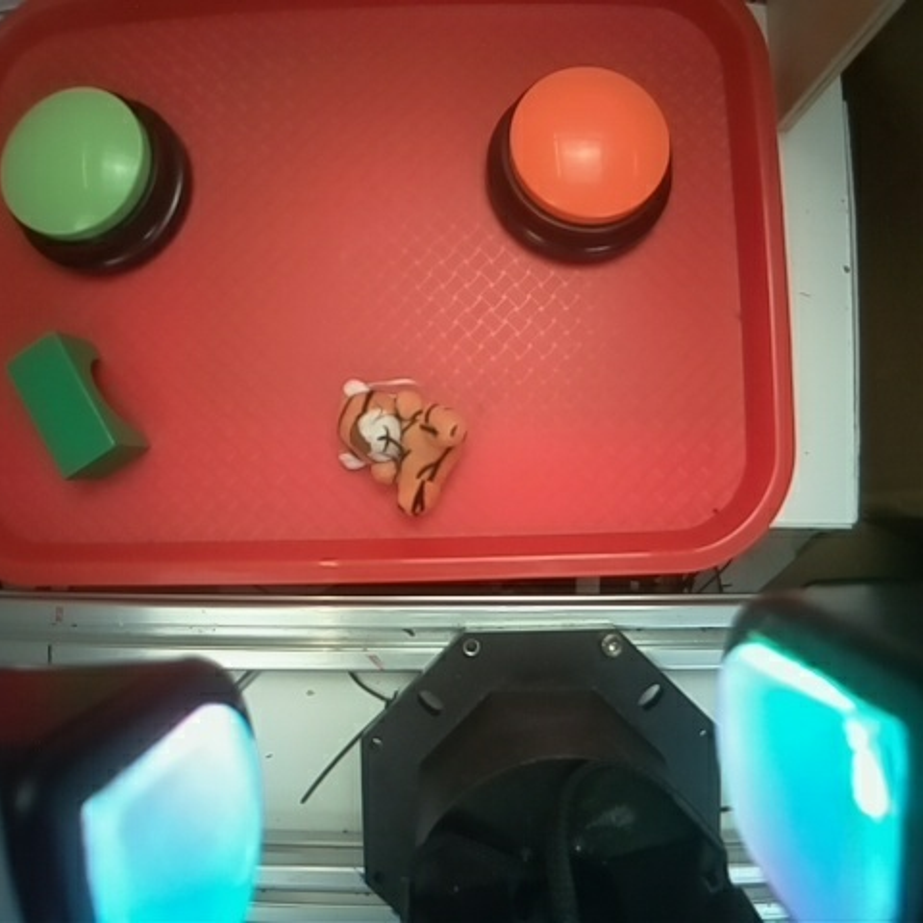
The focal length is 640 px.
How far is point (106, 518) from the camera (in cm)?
29.1
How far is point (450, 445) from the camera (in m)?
0.27
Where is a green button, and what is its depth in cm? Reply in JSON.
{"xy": [77, 164], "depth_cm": 26.1}
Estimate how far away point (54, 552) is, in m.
0.29
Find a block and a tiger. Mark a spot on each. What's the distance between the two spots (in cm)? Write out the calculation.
Block: pixel (77, 404), depth ≈ 26.4 cm
Tiger: pixel (402, 447), depth ≈ 26.7 cm
Offset across the image ≈ 14.2 cm
Depth offset = 26.7 − 26.4 = 0.3 cm
Total distance = √(offset across the image² + depth offset²) = √(14.2² + 0.3²) = 14.2 cm
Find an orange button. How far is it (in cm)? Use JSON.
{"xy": [579, 143], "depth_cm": 26.4}
